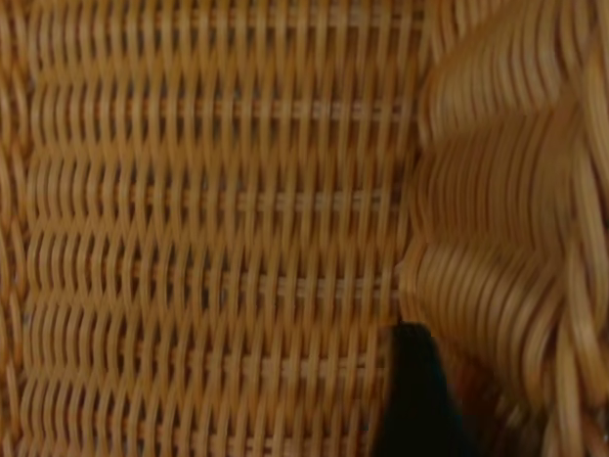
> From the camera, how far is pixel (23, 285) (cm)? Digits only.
19.0
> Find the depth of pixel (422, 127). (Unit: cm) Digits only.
15.3
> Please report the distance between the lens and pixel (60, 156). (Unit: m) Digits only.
0.184
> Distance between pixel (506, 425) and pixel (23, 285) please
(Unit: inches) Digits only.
6.0
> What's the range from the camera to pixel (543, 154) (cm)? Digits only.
9.5
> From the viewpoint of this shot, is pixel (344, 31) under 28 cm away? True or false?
True
